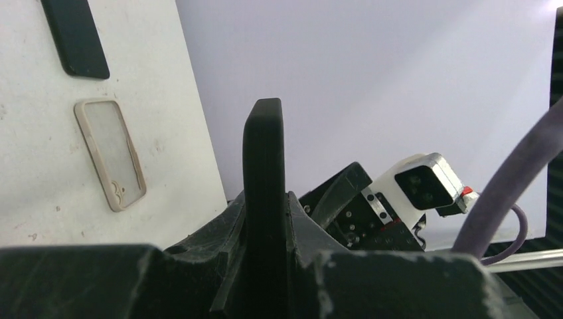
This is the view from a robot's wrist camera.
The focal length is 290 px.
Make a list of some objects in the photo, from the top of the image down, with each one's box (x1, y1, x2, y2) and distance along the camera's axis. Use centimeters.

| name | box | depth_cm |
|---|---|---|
| black smartphone | [42, 0, 110, 79] | 35.9 |
| beige phone case | [74, 98, 147, 212] | 39.0 |

